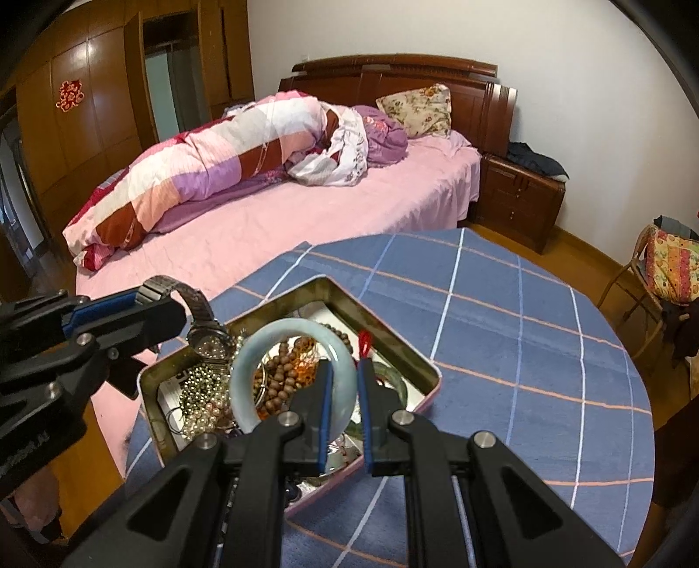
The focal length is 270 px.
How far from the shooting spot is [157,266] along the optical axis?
23.36 inches

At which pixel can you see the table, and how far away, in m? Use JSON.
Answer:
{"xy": [524, 328], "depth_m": 0.244}

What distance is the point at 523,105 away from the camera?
42.51 inches

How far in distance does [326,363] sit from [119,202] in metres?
0.90

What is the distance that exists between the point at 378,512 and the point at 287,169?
0.99 meters

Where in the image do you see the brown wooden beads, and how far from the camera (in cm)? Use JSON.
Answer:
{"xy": [284, 375], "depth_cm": 20.8}

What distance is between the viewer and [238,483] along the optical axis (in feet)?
0.17

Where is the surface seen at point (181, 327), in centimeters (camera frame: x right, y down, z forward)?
(-7.1, 1.3, 10.3)

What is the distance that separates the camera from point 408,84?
1301 mm

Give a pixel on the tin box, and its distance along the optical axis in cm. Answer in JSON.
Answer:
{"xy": [410, 349], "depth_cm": 19.3}

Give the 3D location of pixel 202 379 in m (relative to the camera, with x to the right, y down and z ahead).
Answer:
(-0.115, 0.067, 0.194)

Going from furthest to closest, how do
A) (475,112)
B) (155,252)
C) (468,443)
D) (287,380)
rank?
(475,112) > (155,252) > (287,380) > (468,443)

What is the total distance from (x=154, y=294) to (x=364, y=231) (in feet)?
1.99

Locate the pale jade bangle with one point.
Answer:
(261, 349)

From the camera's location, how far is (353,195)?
802mm

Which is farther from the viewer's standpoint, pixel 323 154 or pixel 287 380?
pixel 323 154

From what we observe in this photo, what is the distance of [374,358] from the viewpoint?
0.754 ft

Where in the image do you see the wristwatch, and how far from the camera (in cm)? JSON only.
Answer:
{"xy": [205, 331], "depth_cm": 13.6}

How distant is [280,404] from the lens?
0.19m

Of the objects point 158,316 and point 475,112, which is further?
point 475,112

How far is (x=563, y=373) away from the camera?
201 mm

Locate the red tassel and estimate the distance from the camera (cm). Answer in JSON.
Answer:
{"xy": [365, 341], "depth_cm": 21.6}

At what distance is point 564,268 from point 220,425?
1804mm
